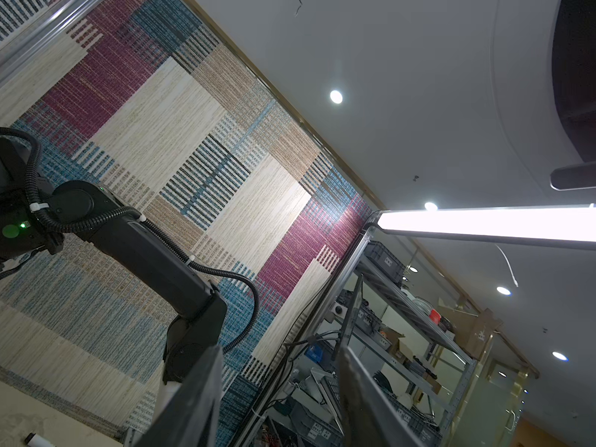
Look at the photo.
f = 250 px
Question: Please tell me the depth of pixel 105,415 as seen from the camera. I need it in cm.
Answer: 62 centimetres

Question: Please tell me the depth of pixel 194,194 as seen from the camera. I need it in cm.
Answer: 69 centimetres

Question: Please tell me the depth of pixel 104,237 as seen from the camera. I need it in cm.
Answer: 31 centimetres

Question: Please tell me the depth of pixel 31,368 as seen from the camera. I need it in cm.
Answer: 56 centimetres

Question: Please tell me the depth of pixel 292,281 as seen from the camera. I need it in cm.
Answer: 83 centimetres

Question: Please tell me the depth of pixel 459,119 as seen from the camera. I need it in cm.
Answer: 172 centimetres

